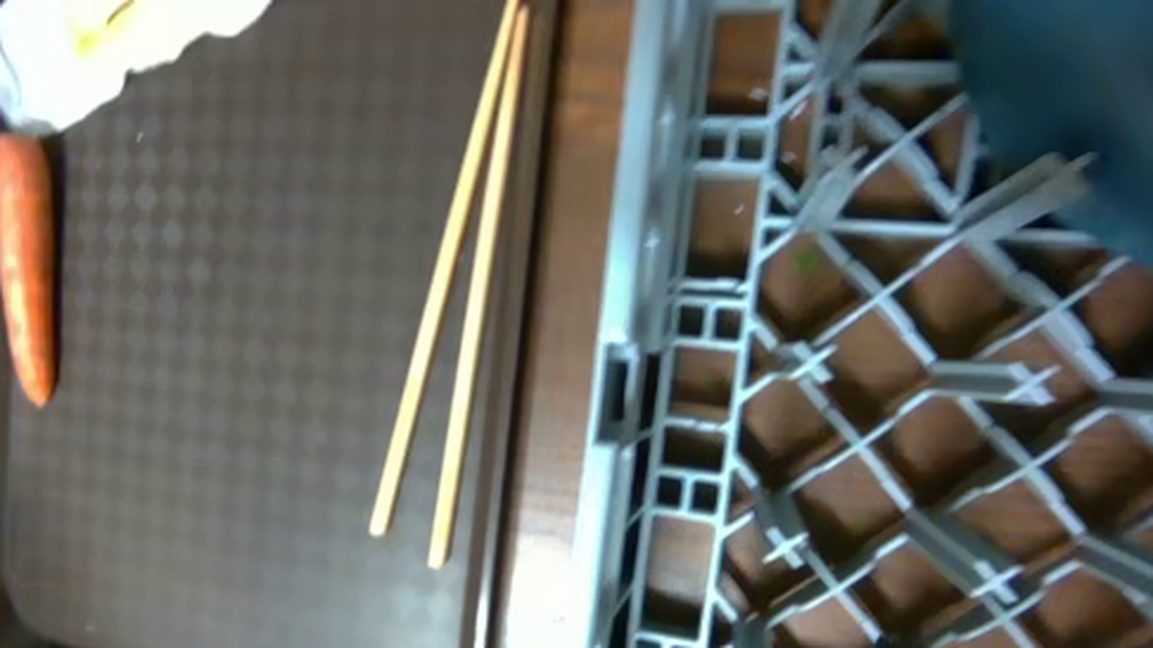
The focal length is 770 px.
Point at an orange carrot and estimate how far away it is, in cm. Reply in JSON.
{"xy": [20, 198], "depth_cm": 38.0}
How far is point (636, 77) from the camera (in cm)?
21.6
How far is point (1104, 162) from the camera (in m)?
0.199
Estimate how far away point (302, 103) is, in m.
0.354
